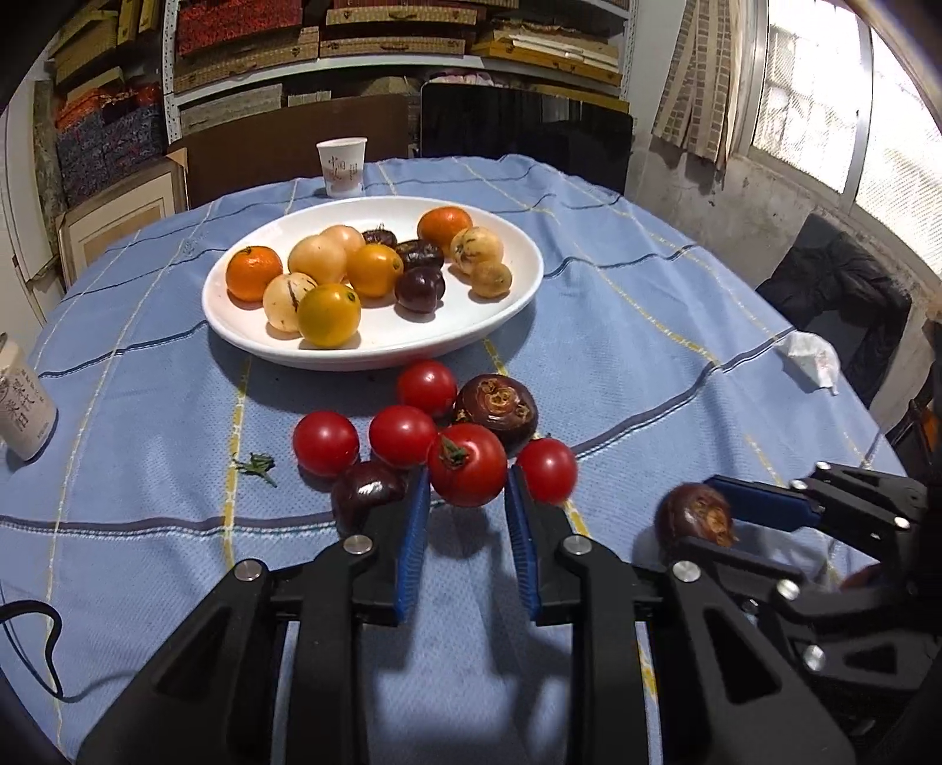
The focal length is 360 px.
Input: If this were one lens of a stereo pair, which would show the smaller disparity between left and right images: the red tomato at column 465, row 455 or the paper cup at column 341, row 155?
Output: The paper cup
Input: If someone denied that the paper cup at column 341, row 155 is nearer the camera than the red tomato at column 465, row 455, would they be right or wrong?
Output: Right
